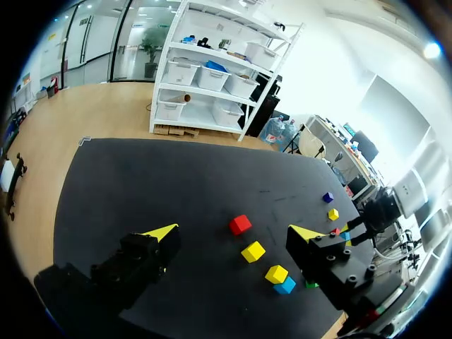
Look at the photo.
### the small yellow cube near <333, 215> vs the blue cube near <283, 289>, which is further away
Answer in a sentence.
The small yellow cube lies farther out.

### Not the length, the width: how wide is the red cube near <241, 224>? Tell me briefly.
Approximately 4.0 cm.

